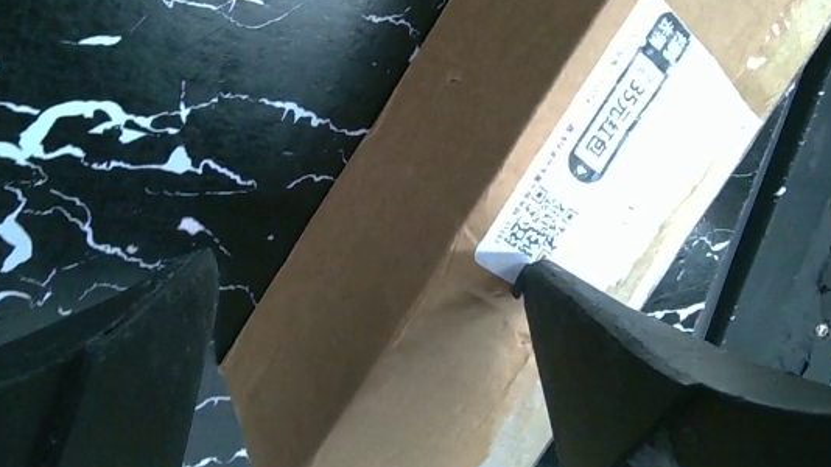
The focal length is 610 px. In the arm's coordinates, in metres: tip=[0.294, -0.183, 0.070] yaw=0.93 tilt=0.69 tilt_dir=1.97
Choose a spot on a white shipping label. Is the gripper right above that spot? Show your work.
White shipping label: at (657, 114)
Where the gripper would land: (306, 209)
Error right in the image: about 0.069 m
Error up in the image: about 0.039 m
Image right, in the arm's axes = (cos(yaw), sin(yaw)) = (cos(0.93), sin(0.93)) = (0.598, 0.802)
Image up, in the arm's axes = (-sin(yaw), cos(yaw)) = (-0.802, 0.598)
Move = error right * image right + error up * image up = 0.069 * (0.598, 0.802) + 0.039 * (-0.802, 0.598) = (0.010, 0.079) m
Target = tip + move = (0.294, -0.183) + (0.010, 0.079) = (0.304, -0.104) m
Distance to move = sqrt(0.010^2 + 0.079^2) = 0.080 m
Lined up (within 0.02 m)? 0.080 >= 0.02, so no
